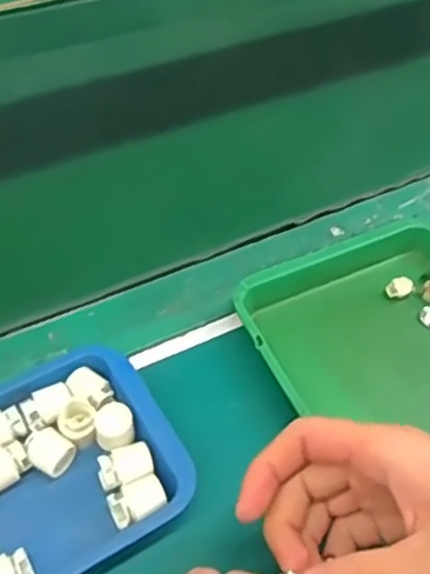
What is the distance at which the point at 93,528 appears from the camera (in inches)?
14.88

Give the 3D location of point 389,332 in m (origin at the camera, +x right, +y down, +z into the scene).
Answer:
(0.116, 0.029, 0.464)

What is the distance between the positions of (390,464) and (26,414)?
208 millimetres

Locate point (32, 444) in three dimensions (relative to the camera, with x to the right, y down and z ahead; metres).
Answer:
(-0.099, 0.085, 0.397)

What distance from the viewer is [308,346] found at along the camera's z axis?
1.520ft

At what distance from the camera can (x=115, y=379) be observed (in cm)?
42.3

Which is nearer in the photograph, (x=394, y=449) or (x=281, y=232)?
(x=394, y=449)

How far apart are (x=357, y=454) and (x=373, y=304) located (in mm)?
183

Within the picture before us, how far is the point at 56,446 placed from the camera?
0.398 metres

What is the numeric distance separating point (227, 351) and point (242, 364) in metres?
0.013

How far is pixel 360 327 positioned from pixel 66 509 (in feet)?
0.701

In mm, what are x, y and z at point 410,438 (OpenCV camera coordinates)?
(87, 66, 315)

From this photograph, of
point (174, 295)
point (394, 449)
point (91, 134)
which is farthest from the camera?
point (91, 134)

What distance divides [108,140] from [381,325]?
0.316 metres

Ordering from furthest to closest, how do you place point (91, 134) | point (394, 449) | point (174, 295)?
1. point (91, 134)
2. point (174, 295)
3. point (394, 449)

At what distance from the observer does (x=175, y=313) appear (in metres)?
0.480

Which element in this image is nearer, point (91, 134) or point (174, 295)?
point (174, 295)

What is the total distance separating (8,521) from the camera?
383mm

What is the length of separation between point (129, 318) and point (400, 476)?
0.749 feet

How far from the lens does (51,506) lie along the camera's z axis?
388 millimetres

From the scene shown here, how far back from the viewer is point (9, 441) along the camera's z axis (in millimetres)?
398

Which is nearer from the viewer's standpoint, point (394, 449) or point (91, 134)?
point (394, 449)

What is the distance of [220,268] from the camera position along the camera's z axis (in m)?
0.498
